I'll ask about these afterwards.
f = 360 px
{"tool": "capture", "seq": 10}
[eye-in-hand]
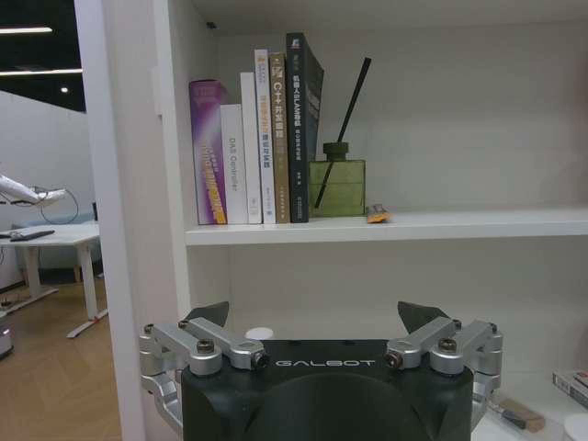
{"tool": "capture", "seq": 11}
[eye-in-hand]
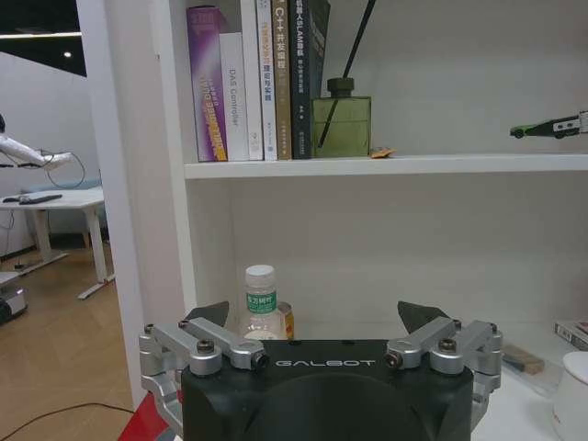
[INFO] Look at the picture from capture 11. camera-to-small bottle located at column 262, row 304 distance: 49 centimetres
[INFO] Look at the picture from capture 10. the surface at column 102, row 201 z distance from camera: 71 centimetres
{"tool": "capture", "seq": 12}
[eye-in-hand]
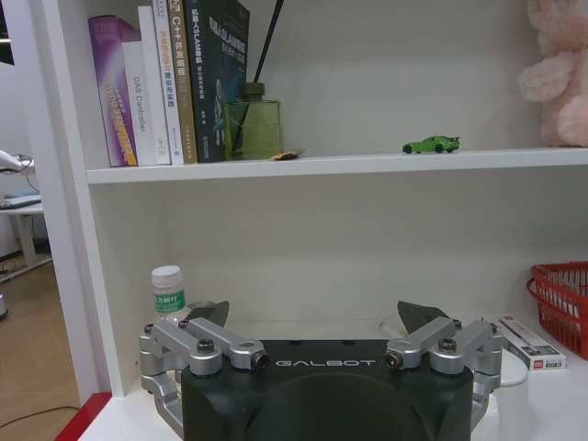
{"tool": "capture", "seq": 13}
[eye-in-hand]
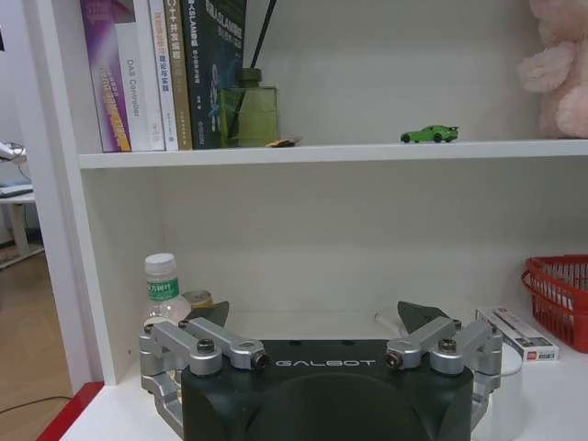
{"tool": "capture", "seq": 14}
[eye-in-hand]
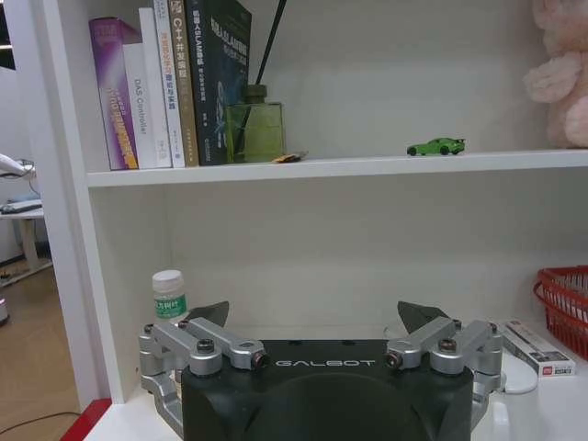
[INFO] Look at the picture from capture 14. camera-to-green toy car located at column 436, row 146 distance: 52 centimetres
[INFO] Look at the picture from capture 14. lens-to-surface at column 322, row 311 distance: 75 centimetres
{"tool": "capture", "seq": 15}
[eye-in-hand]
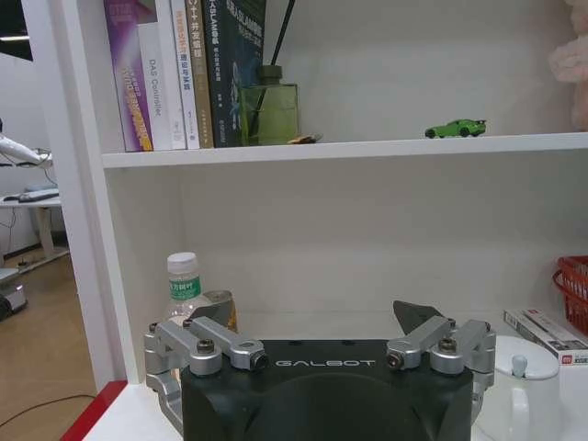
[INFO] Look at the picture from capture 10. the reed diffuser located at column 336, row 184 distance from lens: 57 centimetres
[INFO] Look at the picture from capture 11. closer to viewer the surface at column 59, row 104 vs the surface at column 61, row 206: the surface at column 61, row 206
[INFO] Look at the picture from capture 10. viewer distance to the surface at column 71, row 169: 467 centimetres
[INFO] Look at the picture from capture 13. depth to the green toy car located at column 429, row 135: 52 centimetres
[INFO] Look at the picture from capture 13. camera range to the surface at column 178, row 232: 74 centimetres
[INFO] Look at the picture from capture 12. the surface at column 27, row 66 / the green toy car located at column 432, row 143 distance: 75 centimetres
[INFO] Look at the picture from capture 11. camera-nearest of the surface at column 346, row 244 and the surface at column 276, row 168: the surface at column 276, row 168
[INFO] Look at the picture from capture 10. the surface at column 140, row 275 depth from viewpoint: 75 centimetres
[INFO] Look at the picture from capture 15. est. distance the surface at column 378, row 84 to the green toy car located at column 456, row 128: 20 centimetres
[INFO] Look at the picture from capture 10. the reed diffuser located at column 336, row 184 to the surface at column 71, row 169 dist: 512 centimetres
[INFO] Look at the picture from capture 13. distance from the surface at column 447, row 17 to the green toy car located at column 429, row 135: 27 centimetres
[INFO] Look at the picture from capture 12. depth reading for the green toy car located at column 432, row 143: 52 centimetres
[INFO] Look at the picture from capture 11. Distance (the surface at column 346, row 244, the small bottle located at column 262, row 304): 29 centimetres
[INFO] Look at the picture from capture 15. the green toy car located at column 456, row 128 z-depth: 50 centimetres
